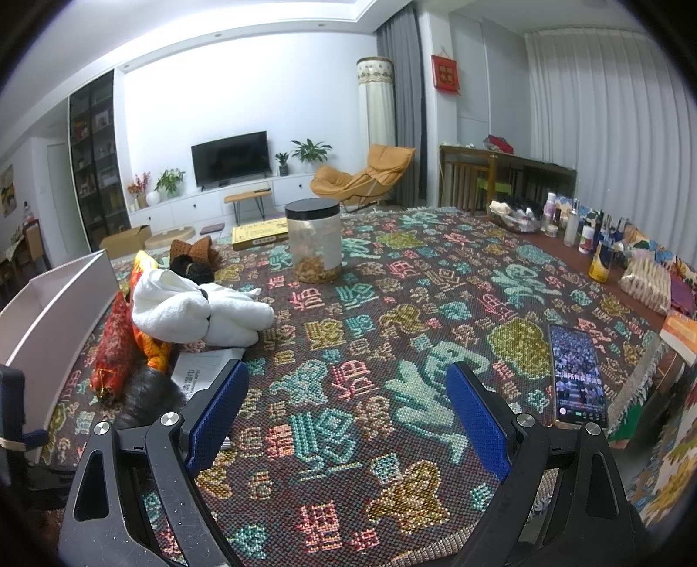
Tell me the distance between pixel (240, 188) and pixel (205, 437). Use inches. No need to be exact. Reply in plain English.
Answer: Straight-line distance, pixel (240, 188) to pixel (205, 437): 123 inches.
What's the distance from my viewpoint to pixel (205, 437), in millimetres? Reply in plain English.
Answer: Pixel (205, 437) is at a depth of 67 millimetres.
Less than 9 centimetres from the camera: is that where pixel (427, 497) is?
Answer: No.
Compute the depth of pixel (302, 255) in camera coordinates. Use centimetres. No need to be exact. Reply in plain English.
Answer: Pixel (302, 255) sits 46 centimetres from the camera.
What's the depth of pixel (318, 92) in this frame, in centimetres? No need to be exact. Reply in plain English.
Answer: Looking through the camera, pixel (318, 92) is about 253 centimetres away.
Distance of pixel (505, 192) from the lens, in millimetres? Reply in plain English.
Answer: Measured from the camera, pixel (505, 192) is 2080 millimetres away.
